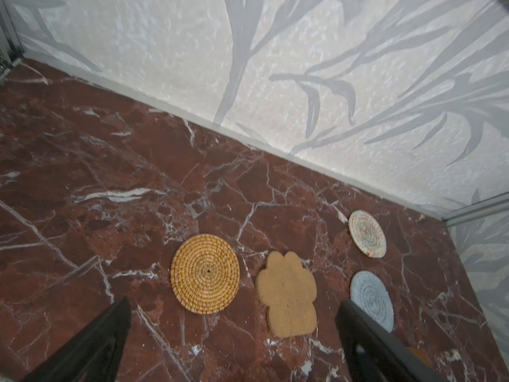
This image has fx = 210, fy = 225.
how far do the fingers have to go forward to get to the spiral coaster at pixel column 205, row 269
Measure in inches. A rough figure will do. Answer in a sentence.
Looking down the gripper's axis, the fingertips are behind the spiral coaster at pixel column 205, row 269 by 7 inches.
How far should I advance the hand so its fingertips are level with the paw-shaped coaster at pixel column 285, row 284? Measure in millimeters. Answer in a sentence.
Along the gripper's pointing direction, the paw-shaped coaster at pixel column 285, row 284 lies ahead of the fingertips by 193 millimeters.
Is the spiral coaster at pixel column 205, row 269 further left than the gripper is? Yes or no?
Yes.
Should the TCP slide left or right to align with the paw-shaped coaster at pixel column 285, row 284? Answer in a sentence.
To center on the paw-shaped coaster at pixel column 285, row 284, the arm must translate right.
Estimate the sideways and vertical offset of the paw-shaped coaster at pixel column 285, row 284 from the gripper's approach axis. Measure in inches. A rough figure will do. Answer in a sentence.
To line the gripper up with the paw-shaped coaster at pixel column 285, row 284 in its own frame, it should move 4 inches to the right and 8 inches down.
